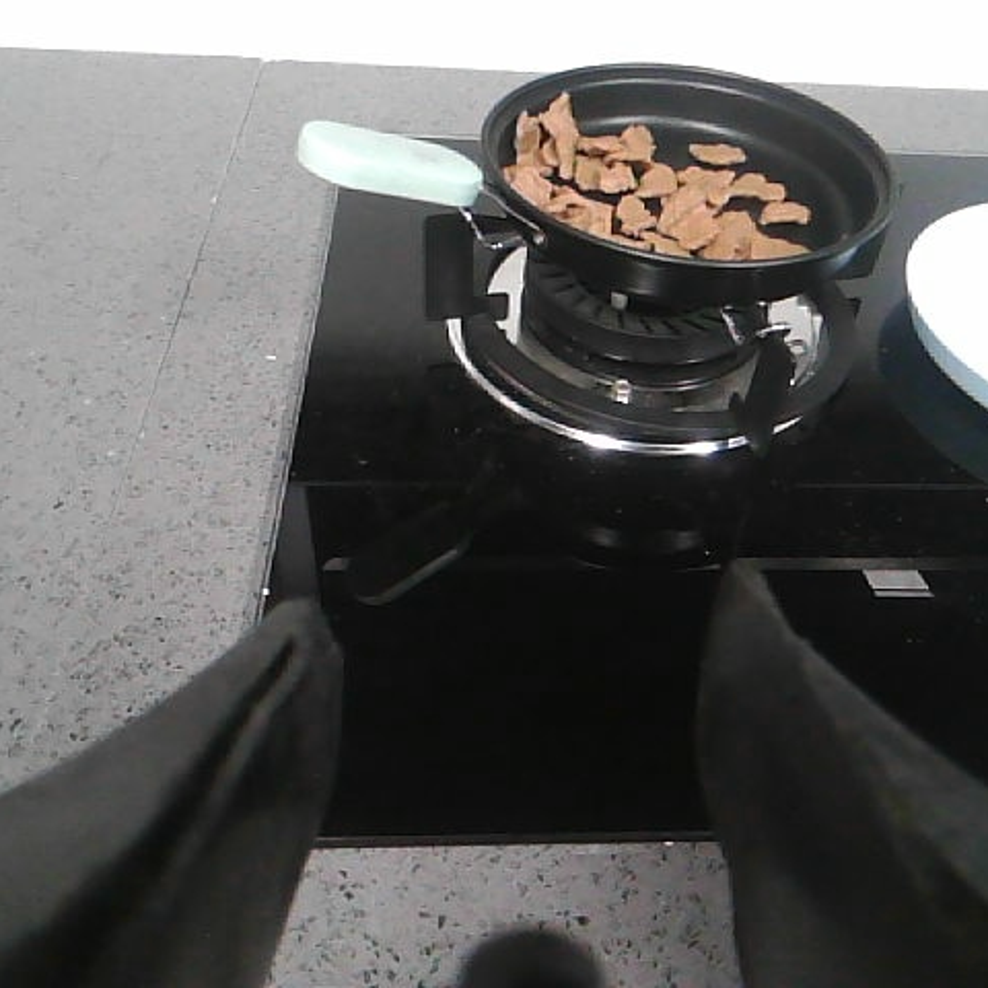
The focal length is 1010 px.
Prompt: Is a right pan the correct fix for the frying pan at (834, 169) being off-centre?
Response: Yes.

Prompt: Is there more horizontal room between the frying pan at (834, 169) and the right edge of the photo than between it and the left edge?
Response: No.

